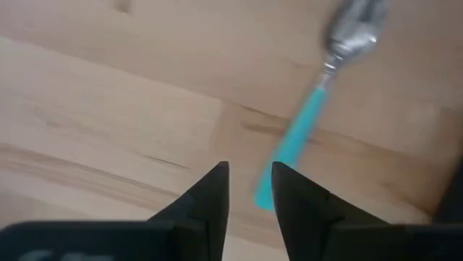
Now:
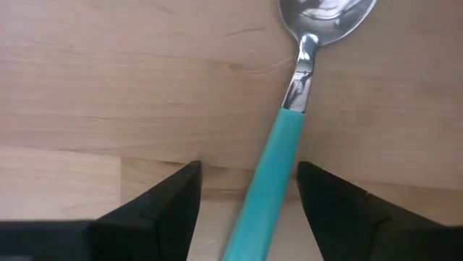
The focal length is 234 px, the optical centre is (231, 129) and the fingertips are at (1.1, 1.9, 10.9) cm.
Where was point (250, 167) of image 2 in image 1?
[289, 118]
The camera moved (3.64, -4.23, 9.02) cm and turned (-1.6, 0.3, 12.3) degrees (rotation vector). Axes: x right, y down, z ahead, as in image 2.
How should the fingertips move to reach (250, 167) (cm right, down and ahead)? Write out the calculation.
In image 1: (289, 118)
Lens distortion: small
With the camera's turn undone = (289, 118) rotated by (1.6, -0.3, -12.3) degrees = (283, 100)
Disparity in y = 100 - 167 = -67 px
Pixels from centre = 100 - 129 = -29 px
Depth = (focal length * move down - pixels from centre * move ahead) / disparity = (234 * (-4.23) - (-29) * 9.02) / (-67) = (-989.82 - (-261.58)) / (-67) = -728.24 / (-67) = 10.9 cm
Right of the camera = (x - centre x) * depth / focal length = (250 - 231) * 10.9 / 234 = 0.9 cm
Down from the camera = (y - centre y) * depth / focal length = (167 - 129) * 10.9 / 234 = 1.8 cm
From the fingertips = (right, down, depth) - fingertips = (0.9, 1.8, 10.9) - (1.1, 1.9, 10.9) = (-0.2, -0.1, 0.0) cm
If I closed now, would that point be between the fingertips? yes
